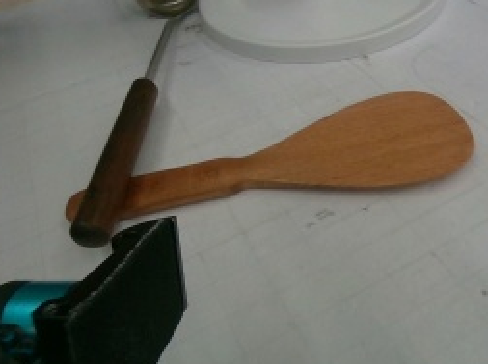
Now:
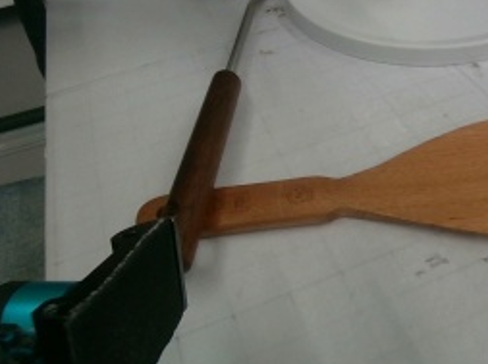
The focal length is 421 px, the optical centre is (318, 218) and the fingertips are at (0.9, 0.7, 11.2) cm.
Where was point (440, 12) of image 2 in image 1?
[335, 15]
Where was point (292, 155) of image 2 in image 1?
[204, 144]
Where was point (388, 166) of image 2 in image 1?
[285, 143]
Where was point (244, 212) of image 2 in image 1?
[159, 192]
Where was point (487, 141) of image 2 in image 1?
[368, 115]
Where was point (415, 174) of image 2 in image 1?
[307, 147]
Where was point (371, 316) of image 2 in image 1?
[268, 263]
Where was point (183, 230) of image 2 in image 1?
[101, 208]
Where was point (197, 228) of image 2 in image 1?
[115, 206]
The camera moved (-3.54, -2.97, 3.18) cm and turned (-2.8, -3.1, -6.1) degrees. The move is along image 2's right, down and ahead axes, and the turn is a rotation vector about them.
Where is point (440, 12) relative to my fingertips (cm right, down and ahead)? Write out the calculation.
Match in image 1: (335, 15)
Lens distortion: small
With the camera's turn undone = (335, 15) rotated by (2.8, 3.1, 6.1) degrees = (382, -8)
Shift in x = 382 - 440 = -58 px
Pixels from centre = 382 - 318 = 64 px
Depth = (focal length × move right - pixels from centre × move ahead) / shift = (421 × (-3.54) - 64 × 3.18) / (-58) = (-1490.34 - 203.52) / (-58) = -1693.86 / (-58) = 29.2 cm
Right of the camera ≈ 8.6 cm
Down from the camera ≈ -14.4 cm
From the fingertips = (right, down, depth) - fingertips = (8.6, -14.4, 29.2) - (0.9, 0.7, 11.2) = (7.7, -15.1, 18.0) cm
Between the fingers? no
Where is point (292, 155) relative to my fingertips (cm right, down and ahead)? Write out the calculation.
Match in image 1: (204, 144)
Lens distortion: small
With the camera's turn undone = (204, 144) rotated by (2.8, 3.1, 6.1) degrees = (237, 113)
Shift in x = 237 - 292 = -55 px
Pixels from centre = 237 - 318 = -81 px
Depth = (focal length × move right - pixels from centre × move ahead) / shift = (421 × (-3.54) - (-81) × 3.18) / (-55) = (-1490.34 - (-257.58)) / (-55) = -1232.76 / (-55) = 22.4 cm
Right of the camera = (x - centre x) × depth / focal length = (292 - 318) × 22.4 / 421 = -1.4 cm
Down from the camera = (y - centre y) × depth / focal length = (155 - 218) × 22.4 / 421 = -3.4 cm
From the fingertips = (right, down, depth) - fingertips = (-1.4, -3.4, 22.4) - (0.9, 0.7, 11.2) = (-2.3, -4.1, 11.2) cm
Between the fingers? no
